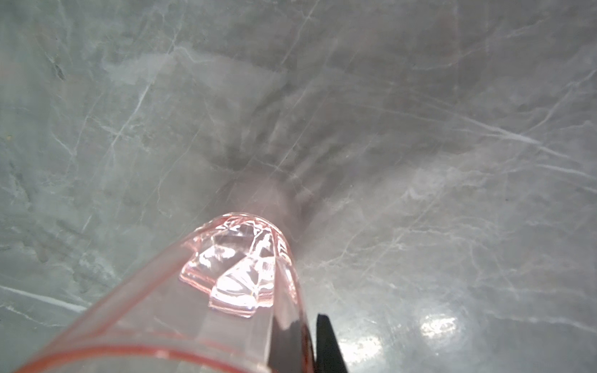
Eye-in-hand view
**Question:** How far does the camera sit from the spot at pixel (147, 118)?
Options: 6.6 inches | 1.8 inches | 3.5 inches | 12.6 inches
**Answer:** 6.6 inches

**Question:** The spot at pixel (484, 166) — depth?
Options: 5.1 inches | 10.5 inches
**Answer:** 5.1 inches

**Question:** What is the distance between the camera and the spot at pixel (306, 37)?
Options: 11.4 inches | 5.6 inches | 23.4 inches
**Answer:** 5.6 inches

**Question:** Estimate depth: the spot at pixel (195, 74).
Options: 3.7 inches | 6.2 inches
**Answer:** 6.2 inches

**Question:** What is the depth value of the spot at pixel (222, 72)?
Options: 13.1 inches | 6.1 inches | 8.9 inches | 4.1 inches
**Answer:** 6.1 inches

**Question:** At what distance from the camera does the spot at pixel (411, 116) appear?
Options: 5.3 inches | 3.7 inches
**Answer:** 5.3 inches

